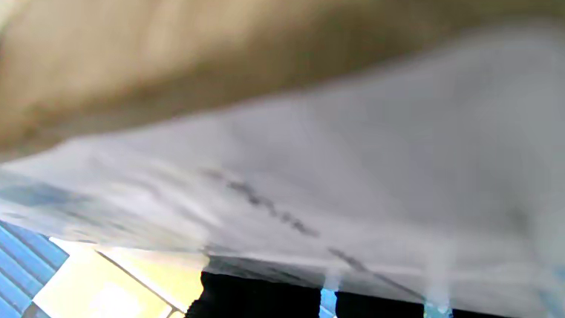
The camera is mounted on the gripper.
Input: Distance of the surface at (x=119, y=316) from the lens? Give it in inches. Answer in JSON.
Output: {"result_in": 10.8}
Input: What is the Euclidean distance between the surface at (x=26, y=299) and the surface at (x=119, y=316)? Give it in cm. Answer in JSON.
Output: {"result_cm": 7.8}
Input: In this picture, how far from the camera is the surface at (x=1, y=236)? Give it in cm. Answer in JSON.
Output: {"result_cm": 31.0}
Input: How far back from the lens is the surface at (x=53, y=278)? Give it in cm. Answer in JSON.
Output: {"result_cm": 29.0}
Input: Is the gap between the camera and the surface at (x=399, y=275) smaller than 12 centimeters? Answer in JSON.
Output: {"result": true}
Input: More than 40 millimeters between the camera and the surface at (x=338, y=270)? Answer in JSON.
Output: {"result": true}
